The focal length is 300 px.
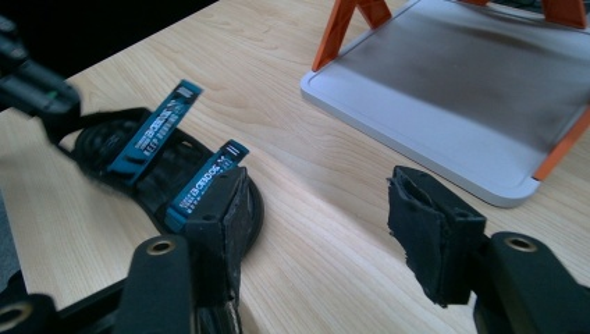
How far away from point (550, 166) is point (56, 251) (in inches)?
15.97

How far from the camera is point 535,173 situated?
0.225m

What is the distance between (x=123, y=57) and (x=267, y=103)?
27.4 centimetres

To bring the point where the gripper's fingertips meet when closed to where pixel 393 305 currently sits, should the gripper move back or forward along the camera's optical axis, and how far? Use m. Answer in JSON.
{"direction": "forward", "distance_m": 0.089}

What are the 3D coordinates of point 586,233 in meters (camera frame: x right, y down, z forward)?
(0.206, 0.047, 0.212)

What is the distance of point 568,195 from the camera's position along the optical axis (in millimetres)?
230

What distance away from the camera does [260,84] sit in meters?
0.369

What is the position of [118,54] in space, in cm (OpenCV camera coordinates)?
(-27.2, -17.3, 46.5)

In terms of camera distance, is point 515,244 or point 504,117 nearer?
point 515,244

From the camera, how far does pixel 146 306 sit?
51 millimetres

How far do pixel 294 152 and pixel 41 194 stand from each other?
264 mm

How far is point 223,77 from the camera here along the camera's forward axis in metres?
0.389

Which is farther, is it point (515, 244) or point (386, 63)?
point (386, 63)

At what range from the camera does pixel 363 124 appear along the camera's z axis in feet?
0.959

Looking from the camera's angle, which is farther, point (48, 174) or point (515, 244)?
point (48, 174)

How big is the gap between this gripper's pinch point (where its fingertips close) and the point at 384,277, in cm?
13.5

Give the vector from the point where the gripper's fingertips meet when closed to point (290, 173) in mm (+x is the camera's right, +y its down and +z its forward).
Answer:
(-13, -1, 168)

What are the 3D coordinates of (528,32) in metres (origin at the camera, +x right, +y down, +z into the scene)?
(0.265, -0.152, 0.340)

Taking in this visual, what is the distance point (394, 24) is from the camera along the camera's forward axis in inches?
15.28

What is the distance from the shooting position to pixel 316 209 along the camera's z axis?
0.831 ft

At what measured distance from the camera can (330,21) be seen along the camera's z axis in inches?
12.71

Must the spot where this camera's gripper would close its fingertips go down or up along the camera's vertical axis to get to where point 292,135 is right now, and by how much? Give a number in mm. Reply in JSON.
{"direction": "up", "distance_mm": 38}

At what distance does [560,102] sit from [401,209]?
0.287m

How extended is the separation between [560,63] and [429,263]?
0.350 m

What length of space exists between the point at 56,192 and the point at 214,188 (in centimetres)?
31.2

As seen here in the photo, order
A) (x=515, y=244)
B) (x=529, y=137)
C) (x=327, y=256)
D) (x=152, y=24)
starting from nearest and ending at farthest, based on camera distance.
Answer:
(x=515, y=244), (x=327, y=256), (x=529, y=137), (x=152, y=24)

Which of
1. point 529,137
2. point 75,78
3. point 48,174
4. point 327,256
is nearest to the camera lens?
point 327,256
